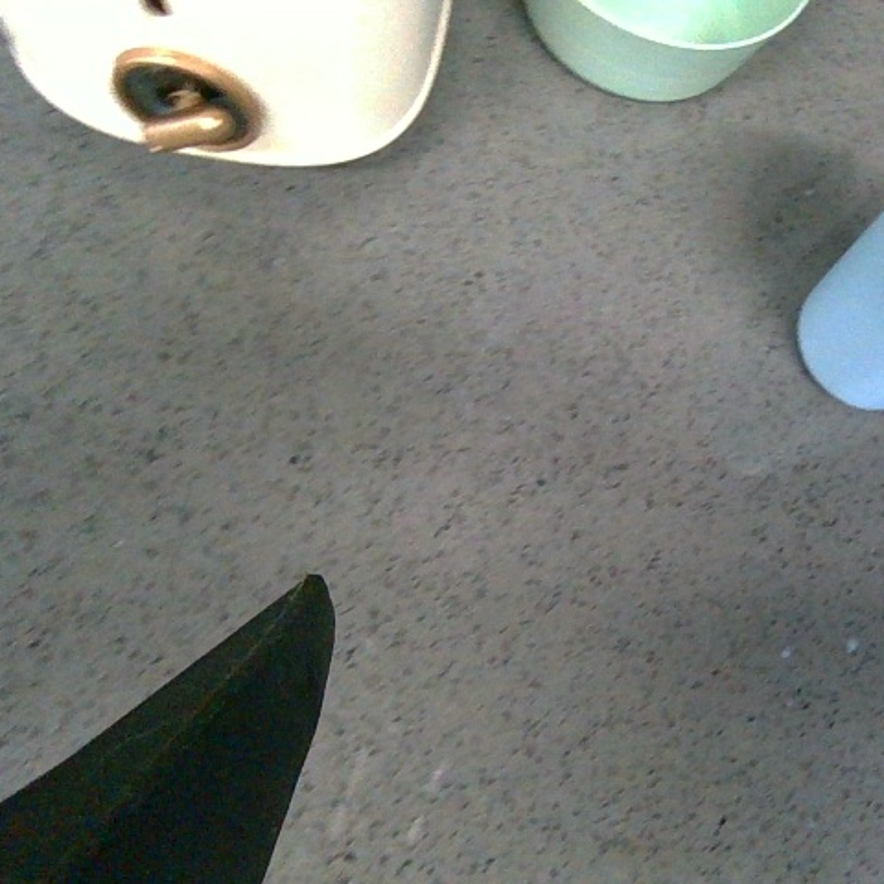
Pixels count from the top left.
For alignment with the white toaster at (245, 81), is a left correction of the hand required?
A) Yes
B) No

A) Yes

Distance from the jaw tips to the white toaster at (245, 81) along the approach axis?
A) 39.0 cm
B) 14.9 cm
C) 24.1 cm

B) 14.9 cm

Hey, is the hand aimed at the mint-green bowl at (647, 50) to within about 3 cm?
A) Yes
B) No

B) No

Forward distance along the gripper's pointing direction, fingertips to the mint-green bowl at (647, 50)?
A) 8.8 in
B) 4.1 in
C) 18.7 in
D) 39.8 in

A) 8.8 in

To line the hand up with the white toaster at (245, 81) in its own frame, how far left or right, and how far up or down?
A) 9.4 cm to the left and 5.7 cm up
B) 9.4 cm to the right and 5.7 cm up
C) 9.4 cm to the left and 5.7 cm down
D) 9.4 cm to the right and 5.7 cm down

A) 9.4 cm to the left and 5.7 cm up

